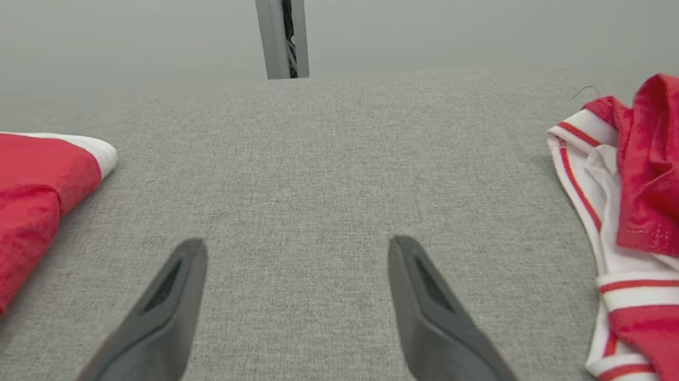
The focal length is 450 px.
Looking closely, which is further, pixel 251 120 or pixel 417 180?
pixel 251 120

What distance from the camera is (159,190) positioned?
0.844 ft

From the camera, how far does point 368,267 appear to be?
0.665 feet

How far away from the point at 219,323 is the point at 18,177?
129mm

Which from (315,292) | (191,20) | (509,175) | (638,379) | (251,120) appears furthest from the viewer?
(191,20)

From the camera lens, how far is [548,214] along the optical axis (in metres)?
0.23

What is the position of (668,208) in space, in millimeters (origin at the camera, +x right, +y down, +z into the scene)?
(129, 7, 190)

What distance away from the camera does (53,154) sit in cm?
23.1

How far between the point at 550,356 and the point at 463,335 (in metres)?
0.11

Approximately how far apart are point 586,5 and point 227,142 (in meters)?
0.57

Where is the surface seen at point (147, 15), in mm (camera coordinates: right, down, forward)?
(-276, -252, 634)

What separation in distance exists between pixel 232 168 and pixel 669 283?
0.21 meters

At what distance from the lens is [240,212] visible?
9.27 inches

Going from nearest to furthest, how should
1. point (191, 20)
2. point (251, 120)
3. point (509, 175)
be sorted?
point (509, 175), point (251, 120), point (191, 20)

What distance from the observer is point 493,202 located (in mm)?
235

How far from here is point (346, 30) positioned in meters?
0.67

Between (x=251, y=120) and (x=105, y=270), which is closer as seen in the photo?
(x=105, y=270)

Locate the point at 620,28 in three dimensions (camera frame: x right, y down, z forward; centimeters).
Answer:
(37.9, -21.9, 65.8)

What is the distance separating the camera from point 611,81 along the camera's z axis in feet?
1.19

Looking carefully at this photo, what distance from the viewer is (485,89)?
0.35 meters

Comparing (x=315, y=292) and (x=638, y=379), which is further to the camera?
(x=315, y=292)

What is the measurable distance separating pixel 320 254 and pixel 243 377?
0.07 meters

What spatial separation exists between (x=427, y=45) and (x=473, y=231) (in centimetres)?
51.4
